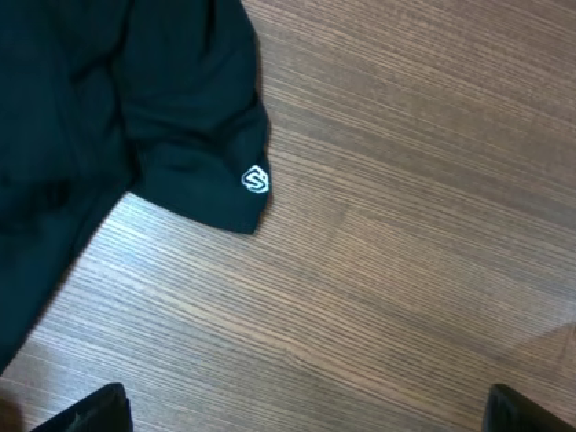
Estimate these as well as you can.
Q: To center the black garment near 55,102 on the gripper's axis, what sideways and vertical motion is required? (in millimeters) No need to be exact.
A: 132 to the left, 39 up
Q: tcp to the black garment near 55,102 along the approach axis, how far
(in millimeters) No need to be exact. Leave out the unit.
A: 169
